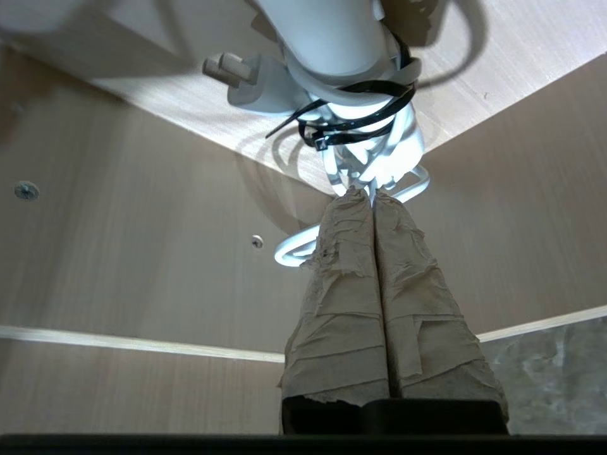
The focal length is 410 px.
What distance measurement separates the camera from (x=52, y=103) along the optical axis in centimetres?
19.2

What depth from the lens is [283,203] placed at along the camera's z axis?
0.879 feet

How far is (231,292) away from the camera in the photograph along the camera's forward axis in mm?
223

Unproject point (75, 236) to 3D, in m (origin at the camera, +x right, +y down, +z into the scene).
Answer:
(-0.097, 0.004, 0.182)

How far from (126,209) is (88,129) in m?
0.042

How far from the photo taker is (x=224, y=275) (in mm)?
223

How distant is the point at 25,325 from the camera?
0.161 meters

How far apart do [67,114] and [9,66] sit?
28 millimetres

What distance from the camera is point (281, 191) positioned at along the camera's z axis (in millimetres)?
270

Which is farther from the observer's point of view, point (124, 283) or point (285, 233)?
point (285, 233)

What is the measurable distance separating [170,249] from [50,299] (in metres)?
0.055

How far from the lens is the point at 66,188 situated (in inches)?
7.28

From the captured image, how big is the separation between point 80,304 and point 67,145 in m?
0.072

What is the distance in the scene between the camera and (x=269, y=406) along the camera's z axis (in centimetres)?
22.4

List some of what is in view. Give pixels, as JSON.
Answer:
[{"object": "white plug", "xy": [245, 86]}]

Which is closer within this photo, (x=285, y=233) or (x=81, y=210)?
(x=81, y=210)

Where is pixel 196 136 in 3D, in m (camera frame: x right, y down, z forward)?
(-0.061, -0.052, 0.239)
